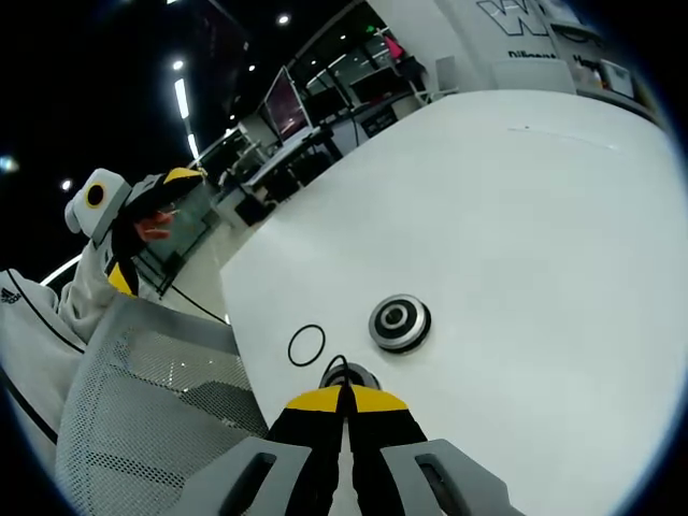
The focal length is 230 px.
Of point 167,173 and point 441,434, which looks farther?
point 167,173

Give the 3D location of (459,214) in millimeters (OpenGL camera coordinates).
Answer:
(118, 61, -211)

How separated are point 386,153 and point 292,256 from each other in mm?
322

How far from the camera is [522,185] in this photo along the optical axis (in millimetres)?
186

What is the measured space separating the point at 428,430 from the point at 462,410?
24mm

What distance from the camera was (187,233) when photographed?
4134 mm

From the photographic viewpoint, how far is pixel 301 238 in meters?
0.361

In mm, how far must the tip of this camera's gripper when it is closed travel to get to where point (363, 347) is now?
45

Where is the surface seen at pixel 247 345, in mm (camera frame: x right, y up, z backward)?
(-120, -88, -247)

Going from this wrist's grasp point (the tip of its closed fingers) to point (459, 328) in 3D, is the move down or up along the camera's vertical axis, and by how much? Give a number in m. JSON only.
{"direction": "up", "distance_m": 0.024}

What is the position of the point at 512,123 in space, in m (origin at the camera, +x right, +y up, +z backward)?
(0.338, 0.307, -0.293)

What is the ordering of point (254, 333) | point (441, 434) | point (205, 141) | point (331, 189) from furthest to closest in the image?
point (205, 141) → point (331, 189) → point (254, 333) → point (441, 434)

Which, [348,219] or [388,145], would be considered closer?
[348,219]

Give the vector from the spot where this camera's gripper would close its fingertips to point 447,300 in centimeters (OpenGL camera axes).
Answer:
(7.2, 4.1, -3.3)

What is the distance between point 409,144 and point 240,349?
50.2 cm

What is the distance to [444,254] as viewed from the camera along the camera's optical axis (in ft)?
0.620

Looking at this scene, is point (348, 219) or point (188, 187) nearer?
point (188, 187)

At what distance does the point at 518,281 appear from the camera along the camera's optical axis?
0.133 m

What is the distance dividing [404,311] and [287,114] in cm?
75.6

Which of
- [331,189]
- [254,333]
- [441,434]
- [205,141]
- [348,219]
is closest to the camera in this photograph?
[441,434]

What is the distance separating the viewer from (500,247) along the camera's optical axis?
0.525 feet

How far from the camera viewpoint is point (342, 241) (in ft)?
0.948

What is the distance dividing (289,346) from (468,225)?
0.693ft

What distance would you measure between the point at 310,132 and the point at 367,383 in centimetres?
66.0

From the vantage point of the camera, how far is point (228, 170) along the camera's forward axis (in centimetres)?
311.9

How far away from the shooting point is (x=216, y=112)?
10.161ft

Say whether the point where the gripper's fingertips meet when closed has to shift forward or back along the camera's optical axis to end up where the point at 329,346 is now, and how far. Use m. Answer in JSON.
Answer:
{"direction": "forward", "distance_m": 0.062}
